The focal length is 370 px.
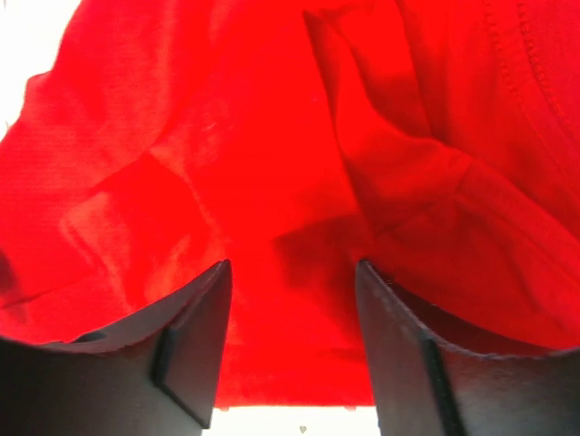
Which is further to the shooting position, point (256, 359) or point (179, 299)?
point (256, 359)

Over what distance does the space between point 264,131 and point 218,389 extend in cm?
17.3

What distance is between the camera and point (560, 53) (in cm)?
9.7

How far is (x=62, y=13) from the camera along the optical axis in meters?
0.182

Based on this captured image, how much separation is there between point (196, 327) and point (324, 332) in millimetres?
83

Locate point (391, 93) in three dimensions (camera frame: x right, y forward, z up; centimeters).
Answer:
(3.3, 11.8, 4.0)

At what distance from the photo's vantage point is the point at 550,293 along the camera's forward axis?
0.111 meters

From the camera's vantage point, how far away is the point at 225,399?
9.18 inches

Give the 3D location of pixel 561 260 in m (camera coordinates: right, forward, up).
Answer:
(0.080, 0.105, -0.012)

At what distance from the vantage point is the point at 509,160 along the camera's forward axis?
0.357 ft

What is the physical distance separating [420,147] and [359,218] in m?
0.034

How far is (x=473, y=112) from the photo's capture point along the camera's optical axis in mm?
109

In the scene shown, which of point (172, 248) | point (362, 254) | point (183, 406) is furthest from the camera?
point (172, 248)

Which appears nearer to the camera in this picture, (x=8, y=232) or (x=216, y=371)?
(x=216, y=371)

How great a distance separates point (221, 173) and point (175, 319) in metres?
0.080

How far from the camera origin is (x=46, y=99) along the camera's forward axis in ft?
0.627

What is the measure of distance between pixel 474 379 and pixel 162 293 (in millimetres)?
191

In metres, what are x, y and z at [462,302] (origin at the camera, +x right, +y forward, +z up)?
(0.063, 0.131, -0.031)

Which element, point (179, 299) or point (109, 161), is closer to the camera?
point (179, 299)

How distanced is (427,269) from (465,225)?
0.92 inches

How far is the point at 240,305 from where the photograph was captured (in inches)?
7.12

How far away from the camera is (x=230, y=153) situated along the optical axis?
0.150 m

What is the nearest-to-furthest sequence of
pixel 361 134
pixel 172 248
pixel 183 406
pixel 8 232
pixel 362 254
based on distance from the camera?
1. pixel 183 406
2. pixel 361 134
3. pixel 362 254
4. pixel 172 248
5. pixel 8 232
